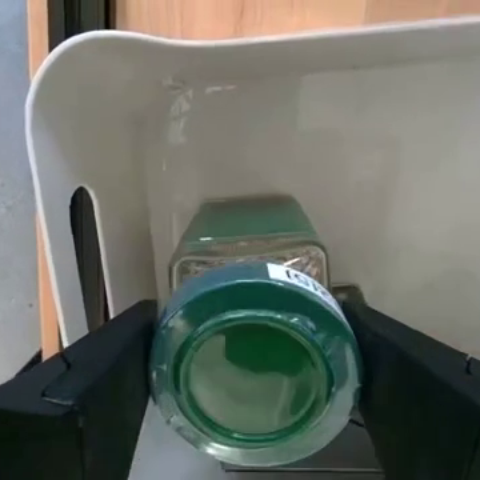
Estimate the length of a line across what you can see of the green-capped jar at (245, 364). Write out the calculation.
Actual size ≈ 4.2 cm
Opposite edges: (151, 364), (360, 364)
Apparent size = 360 − 151 = 209 px
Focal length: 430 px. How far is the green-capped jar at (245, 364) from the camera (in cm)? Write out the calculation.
Depth = focal length × actual size / apparent size = 430 × 4.2 / 209 = 8.6 cm
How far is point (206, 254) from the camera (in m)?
0.114
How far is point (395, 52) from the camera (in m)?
0.149
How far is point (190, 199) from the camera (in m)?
0.188
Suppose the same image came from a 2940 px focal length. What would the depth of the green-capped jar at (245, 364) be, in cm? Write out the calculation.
Depth = focal length × actual size / apparent size = 2940 × 4.2 / 209 = 59.1 cm
